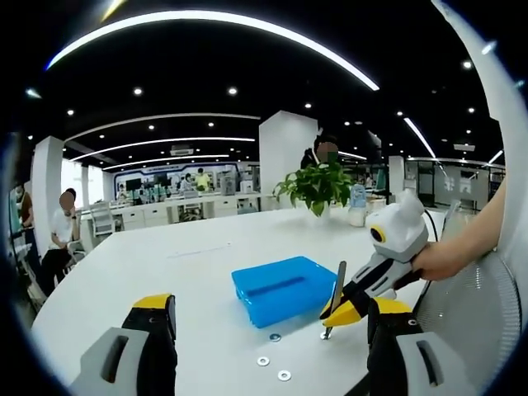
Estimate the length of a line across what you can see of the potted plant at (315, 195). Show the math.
Physical span ≈ 21.7 cm
Edge pixels: (304, 169), (323, 211)
Apparent span = √((323 − 304)² + (211 − 169)²) = 46 px
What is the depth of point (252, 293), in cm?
32.1
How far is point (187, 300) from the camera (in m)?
0.286
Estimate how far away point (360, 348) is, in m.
0.166
